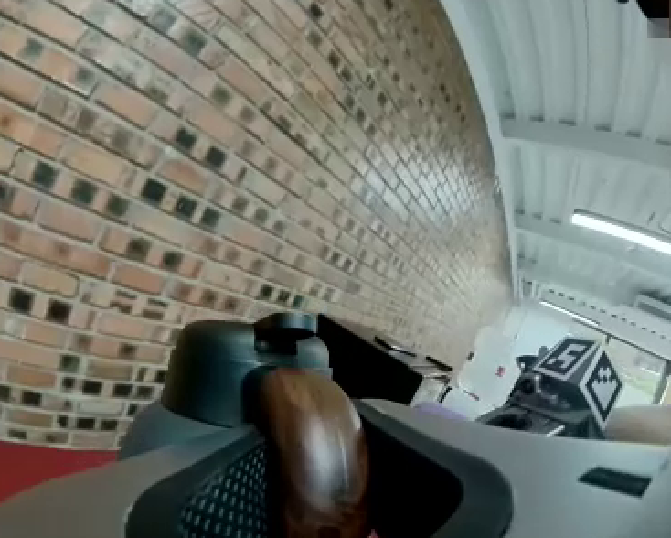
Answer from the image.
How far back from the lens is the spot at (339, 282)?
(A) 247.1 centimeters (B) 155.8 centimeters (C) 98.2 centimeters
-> (C) 98.2 centimeters
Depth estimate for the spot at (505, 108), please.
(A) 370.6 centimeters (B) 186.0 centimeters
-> (B) 186.0 centimeters
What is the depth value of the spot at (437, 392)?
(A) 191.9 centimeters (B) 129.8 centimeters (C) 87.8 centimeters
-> (C) 87.8 centimeters
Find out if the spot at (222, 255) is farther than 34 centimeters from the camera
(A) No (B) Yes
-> (B) Yes
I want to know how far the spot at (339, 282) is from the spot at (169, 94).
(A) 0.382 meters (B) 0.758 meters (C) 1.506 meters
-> (B) 0.758 meters
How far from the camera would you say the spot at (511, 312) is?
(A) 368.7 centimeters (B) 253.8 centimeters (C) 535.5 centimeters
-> (C) 535.5 centimeters
